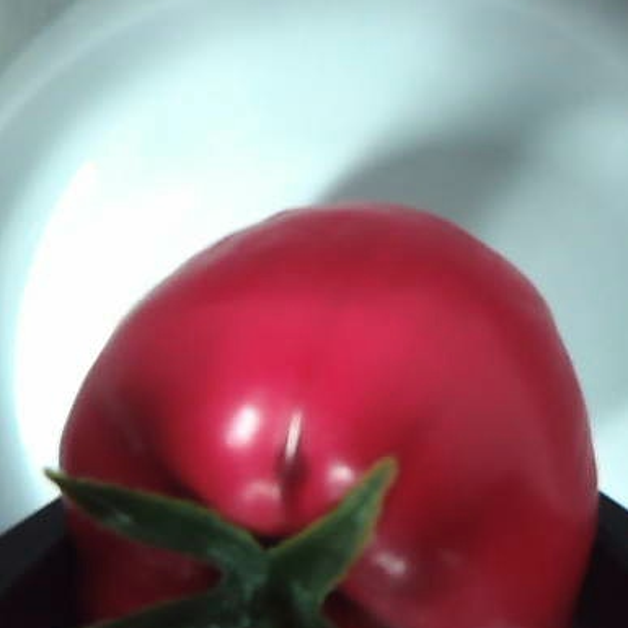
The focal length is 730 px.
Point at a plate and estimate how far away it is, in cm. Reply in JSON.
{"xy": [472, 75], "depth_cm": 13.6}
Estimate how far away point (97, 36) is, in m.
0.130
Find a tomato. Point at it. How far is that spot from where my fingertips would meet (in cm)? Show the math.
Where the fingertips would meet: pixel (330, 487), depth ~ 12.3 cm
Tomato: pixel (331, 341), depth ~ 7.6 cm
Forward = object depth - fingertip depth = 7.6 - 12.3 = -4.7 cm
Right of the fingertips ~ 0.0 cm
Down from the fingertips ~ -2.6 cm
Distance = sqrt(forward**2 + right**2 + down**2) = sqrt((-4.7)**2 + 0.0**2 + (-2.6)**2) = 5.4 cm
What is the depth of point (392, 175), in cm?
14.6
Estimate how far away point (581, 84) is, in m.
0.131
